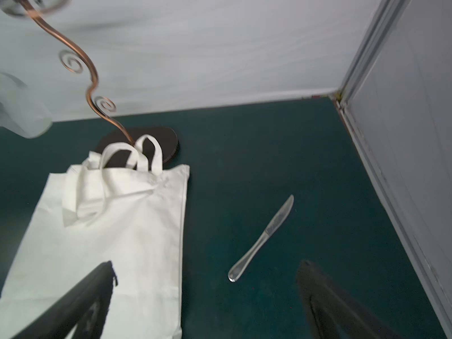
How far should the end effector advance along its axis to be level with the art knife? (in cm) A rough figure will do.

20 centimetres

distance left right from fingers to the art knife? (in cm) A rough figure will do.

right: 11 centimetres

